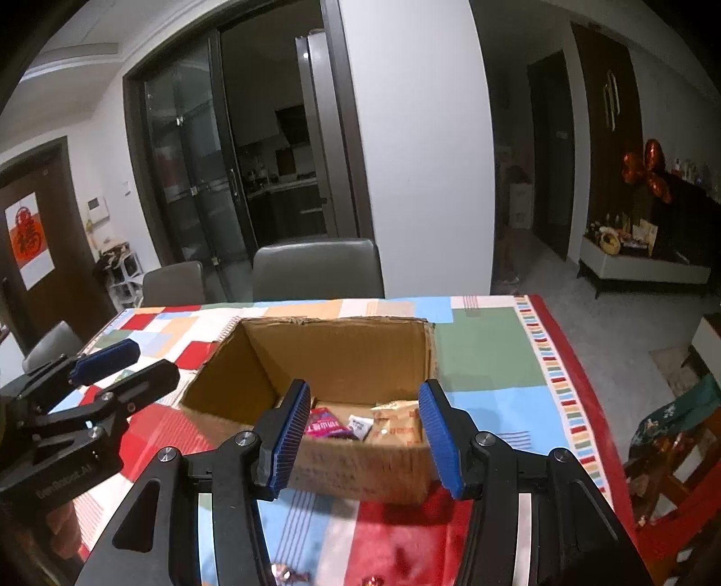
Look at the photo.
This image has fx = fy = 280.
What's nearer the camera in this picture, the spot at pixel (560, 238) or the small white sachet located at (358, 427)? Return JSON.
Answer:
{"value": "small white sachet located at (358, 427)"}
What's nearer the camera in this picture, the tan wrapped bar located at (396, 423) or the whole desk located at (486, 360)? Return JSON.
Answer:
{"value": "tan wrapped bar"}
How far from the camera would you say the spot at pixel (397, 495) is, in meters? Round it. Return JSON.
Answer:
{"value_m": 0.22}
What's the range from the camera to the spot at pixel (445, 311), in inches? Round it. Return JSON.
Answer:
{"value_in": 22}
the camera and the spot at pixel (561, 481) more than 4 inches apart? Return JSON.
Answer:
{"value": false}
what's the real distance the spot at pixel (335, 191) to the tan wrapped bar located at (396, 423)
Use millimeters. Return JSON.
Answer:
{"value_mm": 1396}
